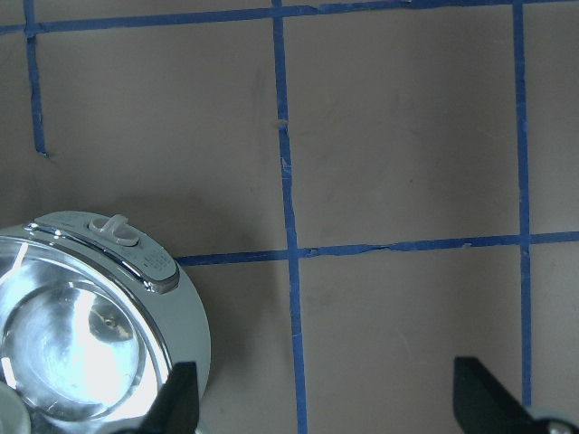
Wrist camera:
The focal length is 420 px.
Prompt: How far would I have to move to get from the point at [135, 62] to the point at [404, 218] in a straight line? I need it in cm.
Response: 30.7

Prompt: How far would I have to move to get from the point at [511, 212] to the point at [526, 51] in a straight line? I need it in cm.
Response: 15.9

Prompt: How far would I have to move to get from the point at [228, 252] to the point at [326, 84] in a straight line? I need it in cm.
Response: 19.3

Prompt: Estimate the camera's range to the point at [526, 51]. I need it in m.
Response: 0.410

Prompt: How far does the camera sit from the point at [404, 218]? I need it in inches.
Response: 16.5

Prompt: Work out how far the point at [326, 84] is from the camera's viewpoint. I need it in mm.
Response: 410

